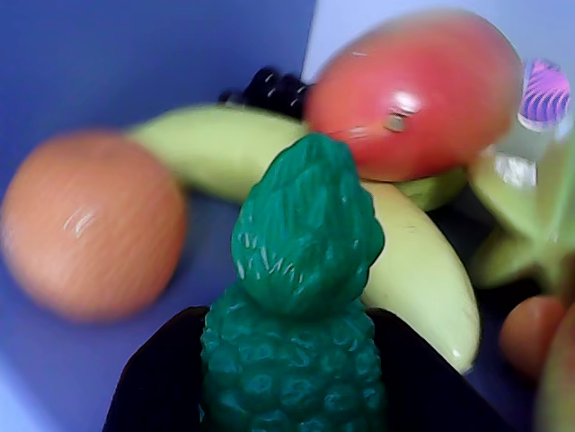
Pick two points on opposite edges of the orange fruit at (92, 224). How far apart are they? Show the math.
Real size ≈ 5.0 cm
Endpoints: (51, 308), (134, 142)
Size in pixels = sqrt((134 - 51)^2 + (308 - 142)^2) = 186 px
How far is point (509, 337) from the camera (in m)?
0.161
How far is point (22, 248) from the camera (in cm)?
14.6
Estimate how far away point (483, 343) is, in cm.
18.7
